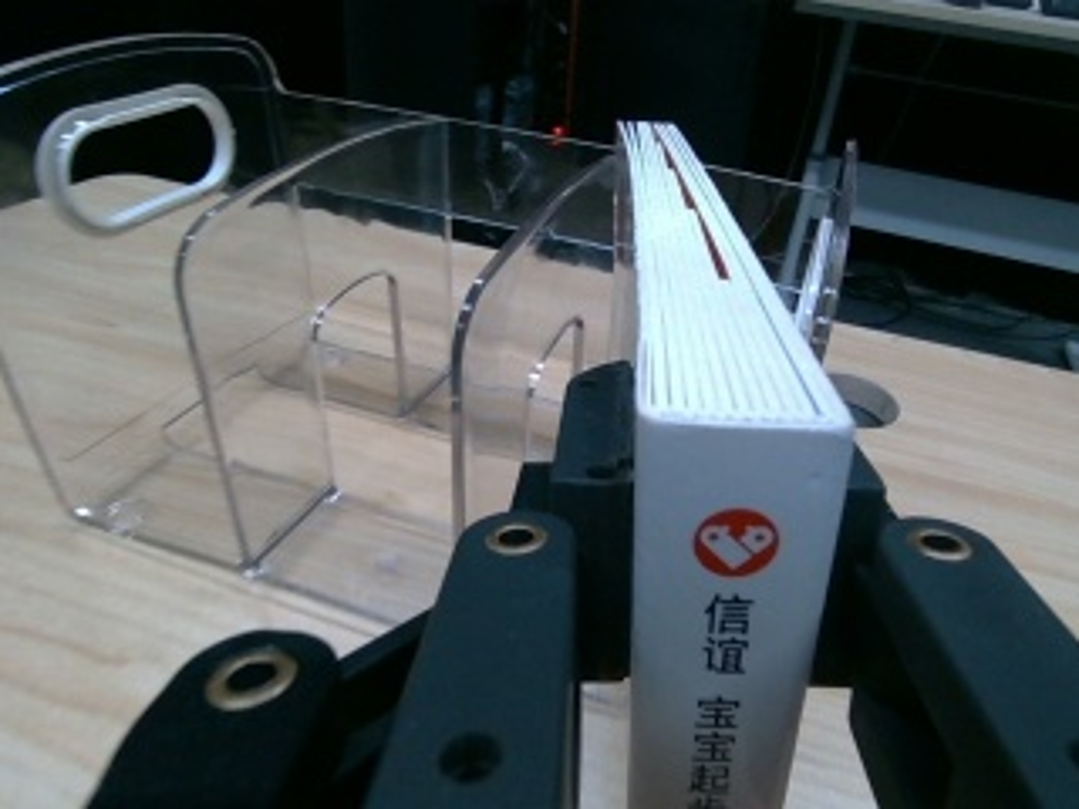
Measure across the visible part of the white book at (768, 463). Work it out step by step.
Real span ~ 1.9 cm
Endpoints: (637, 466), (852, 462)
Span in pixels = sqrt((852 - 637)**2 + (466 - 462)**2) = 215 px
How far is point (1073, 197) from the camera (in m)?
1.57
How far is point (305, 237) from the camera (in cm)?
23.1
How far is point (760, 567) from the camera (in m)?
0.07
